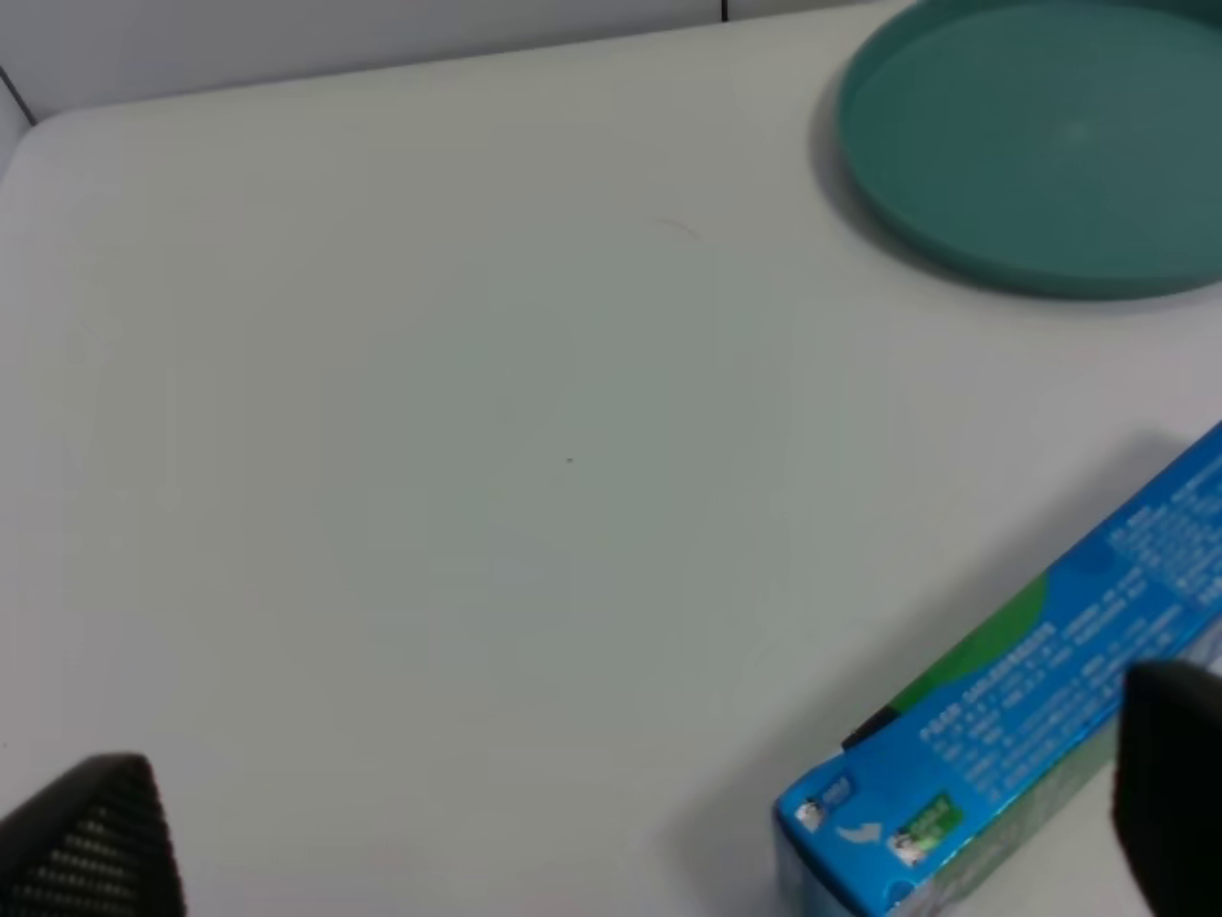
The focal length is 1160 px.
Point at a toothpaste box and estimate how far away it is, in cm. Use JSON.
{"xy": [951, 774], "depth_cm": 32.2}
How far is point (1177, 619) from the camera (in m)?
0.342
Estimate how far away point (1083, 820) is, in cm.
36.2
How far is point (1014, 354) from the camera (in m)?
0.487
